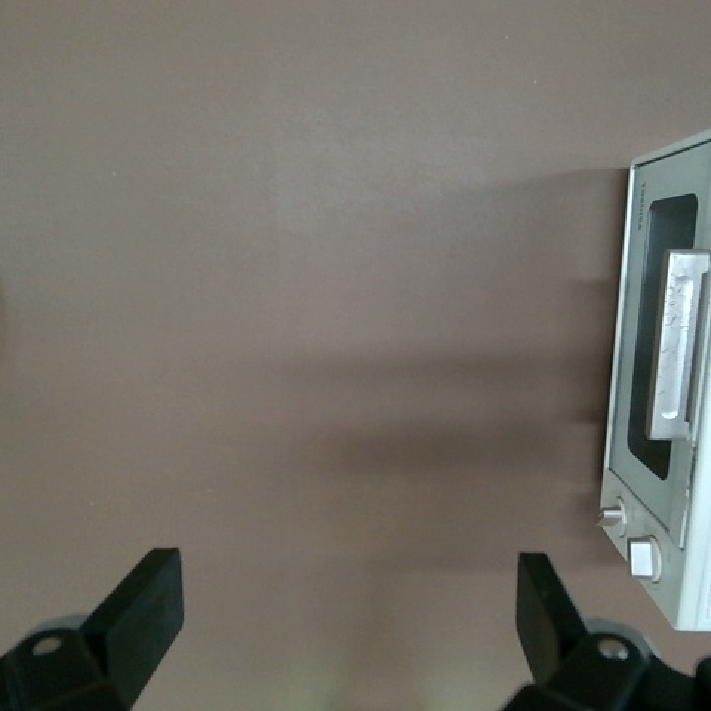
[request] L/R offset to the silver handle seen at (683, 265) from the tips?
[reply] Estimate: 201 millimeters right.
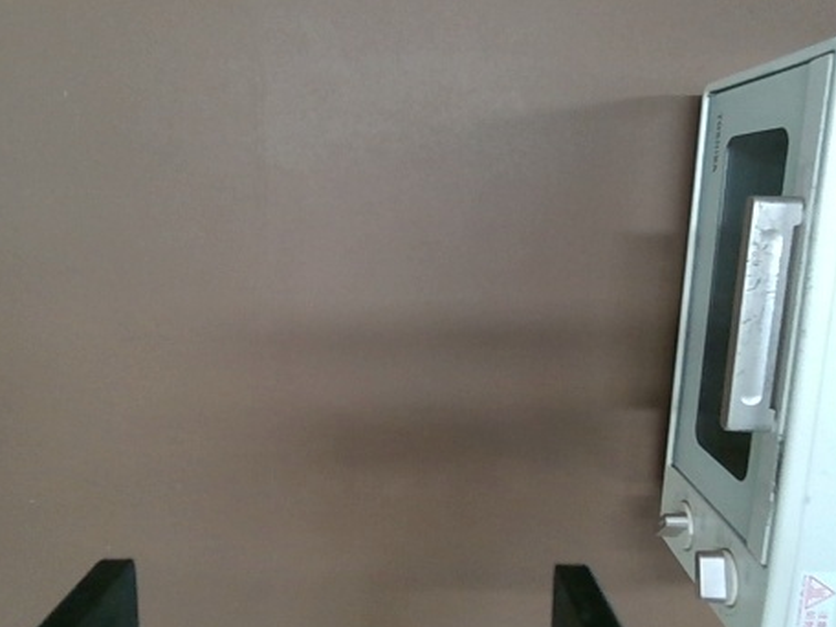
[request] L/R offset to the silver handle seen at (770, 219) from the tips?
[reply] Estimate: 209 millimeters right.
